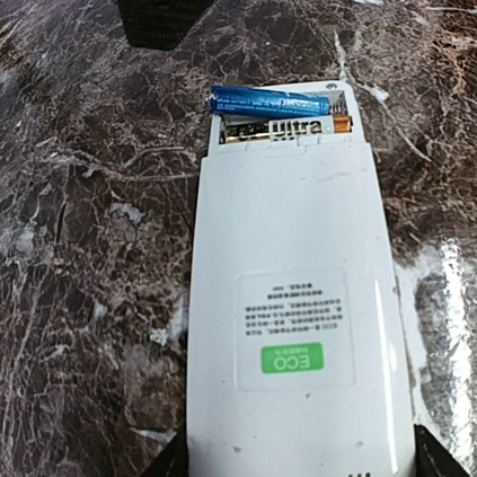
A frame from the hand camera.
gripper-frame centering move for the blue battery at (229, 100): 2 centimetres to the left; 8 centimetres up.
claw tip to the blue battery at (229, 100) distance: 11 centimetres.
